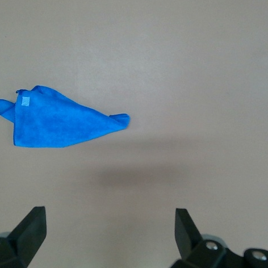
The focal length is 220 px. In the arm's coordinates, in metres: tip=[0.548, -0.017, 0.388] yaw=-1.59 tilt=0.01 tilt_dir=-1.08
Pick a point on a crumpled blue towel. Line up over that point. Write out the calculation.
Crumpled blue towel: pixel (57, 123)
Where the gripper would land: (119, 139)
Offset right in the picture ~ -0.149 m
Offset up in the picture ~ 0.042 m
Picture right, in the arm's axes = (cos(yaw), sin(yaw)) = (cos(-1.59), sin(-1.59)) = (-0.019, -1.000)
Picture up, in the arm's axes = (-sin(yaw), cos(yaw)) = (1.000, -0.019)
Move = offset right * picture right + offset up * picture up = -0.149 * (-0.019, -1.000) + 0.042 * (1.000, -0.019) = (0.045, 0.148) m
New position = tip + move = (0.548, -0.017) + (0.045, 0.148) = (0.593, 0.131) m
Length of the move = sqrt(0.045**2 + 0.148**2) = 0.155 m
Lined up to begin with (within 0.02 m)? 0.155 >= 0.02, so no
